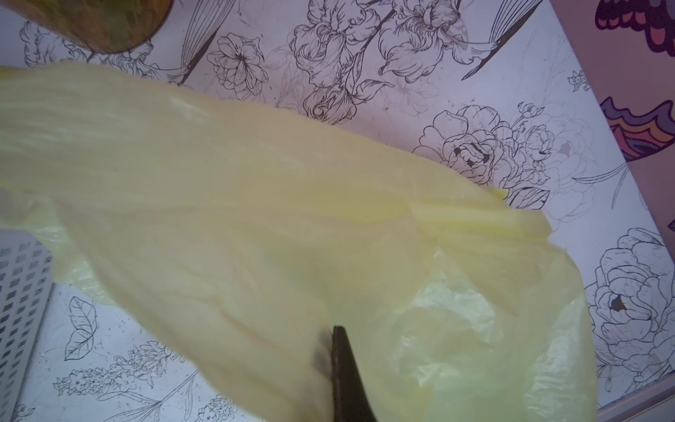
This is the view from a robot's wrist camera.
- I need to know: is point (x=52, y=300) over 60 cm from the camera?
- No
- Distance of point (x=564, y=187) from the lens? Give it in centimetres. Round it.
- 24 cm
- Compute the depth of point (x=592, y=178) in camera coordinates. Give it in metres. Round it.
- 0.23 m
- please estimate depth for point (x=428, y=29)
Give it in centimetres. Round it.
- 23 cm
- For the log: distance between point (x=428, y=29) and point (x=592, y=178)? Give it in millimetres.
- 214 mm
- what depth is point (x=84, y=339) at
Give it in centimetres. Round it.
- 25 cm
